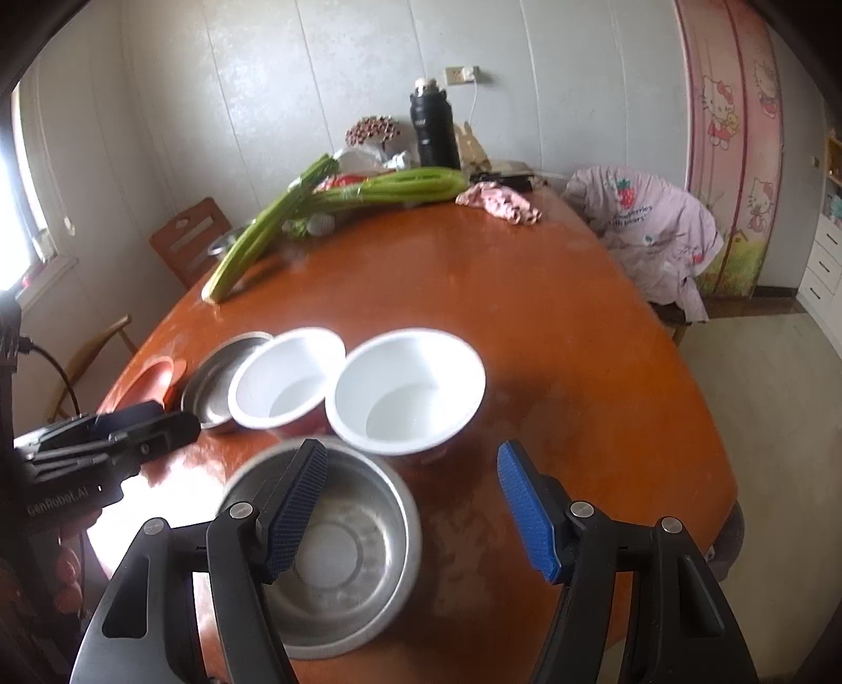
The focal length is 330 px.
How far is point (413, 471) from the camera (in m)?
0.226
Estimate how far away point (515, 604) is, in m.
0.145
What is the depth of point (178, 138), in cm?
89.2
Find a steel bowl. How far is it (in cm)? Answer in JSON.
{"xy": [342, 547], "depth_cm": 18.7}
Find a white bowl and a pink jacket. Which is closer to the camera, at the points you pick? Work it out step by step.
White bowl: at (405, 392), depth: about 27.0 cm
Pink jacket: at (657, 231), depth: about 85.1 cm
Depths: 27.0 < 85.1
Answer: white bowl
